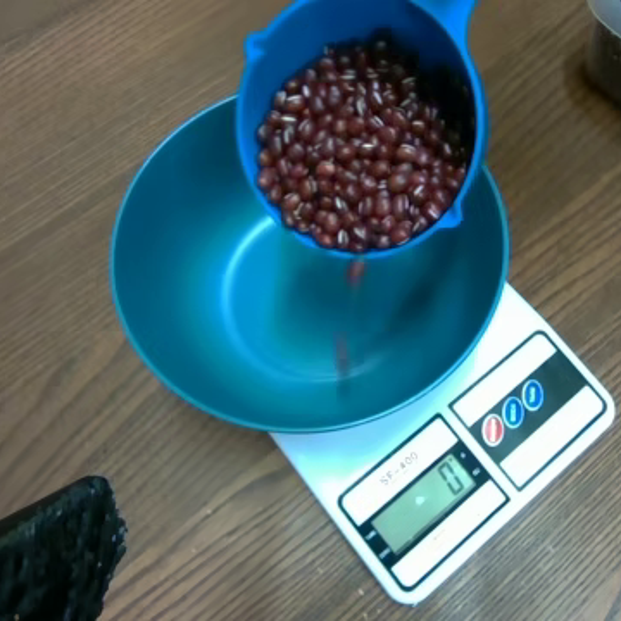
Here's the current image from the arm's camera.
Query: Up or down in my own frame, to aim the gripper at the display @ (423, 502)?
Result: down
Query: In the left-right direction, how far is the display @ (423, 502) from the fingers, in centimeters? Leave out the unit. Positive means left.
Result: -1.5
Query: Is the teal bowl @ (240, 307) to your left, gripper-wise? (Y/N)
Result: Y
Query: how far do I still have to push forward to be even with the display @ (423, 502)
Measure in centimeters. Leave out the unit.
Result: 13.5
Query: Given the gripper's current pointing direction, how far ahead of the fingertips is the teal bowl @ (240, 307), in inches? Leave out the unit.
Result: 7.6
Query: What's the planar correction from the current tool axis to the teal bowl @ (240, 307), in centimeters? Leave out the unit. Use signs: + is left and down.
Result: [8.0, 5.5]
